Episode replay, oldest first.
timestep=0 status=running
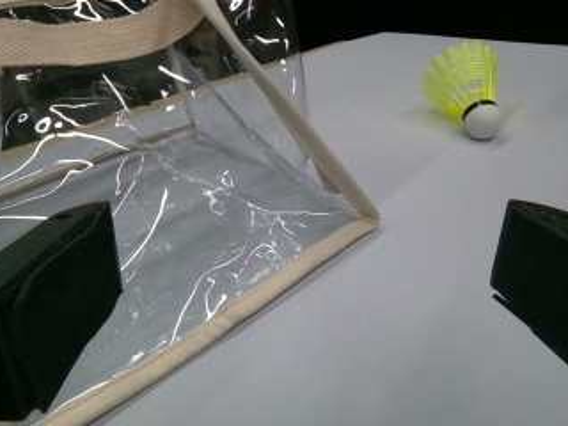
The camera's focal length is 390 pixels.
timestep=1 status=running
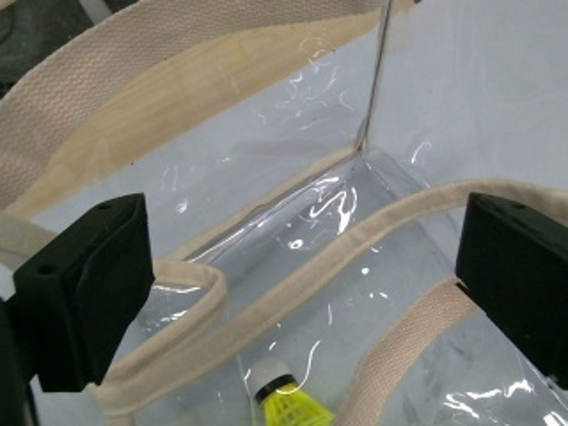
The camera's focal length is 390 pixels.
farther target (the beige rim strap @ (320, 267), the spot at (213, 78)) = spot at (213, 78)
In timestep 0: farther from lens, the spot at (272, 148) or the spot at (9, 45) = spot at (272, 148)
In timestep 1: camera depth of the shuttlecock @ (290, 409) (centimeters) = 21.8
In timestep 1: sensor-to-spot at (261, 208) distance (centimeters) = 28.1
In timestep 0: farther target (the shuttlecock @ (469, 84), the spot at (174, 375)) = shuttlecock @ (469, 84)
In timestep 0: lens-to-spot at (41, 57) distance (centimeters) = 18.2
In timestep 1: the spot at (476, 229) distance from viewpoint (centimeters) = 9.5
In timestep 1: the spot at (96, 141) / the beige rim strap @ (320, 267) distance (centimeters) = 25.4
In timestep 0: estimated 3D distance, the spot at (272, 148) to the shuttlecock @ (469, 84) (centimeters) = 16.9
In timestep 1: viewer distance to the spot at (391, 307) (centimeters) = 25.4
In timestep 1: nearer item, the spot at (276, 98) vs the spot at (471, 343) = spot at (471, 343)
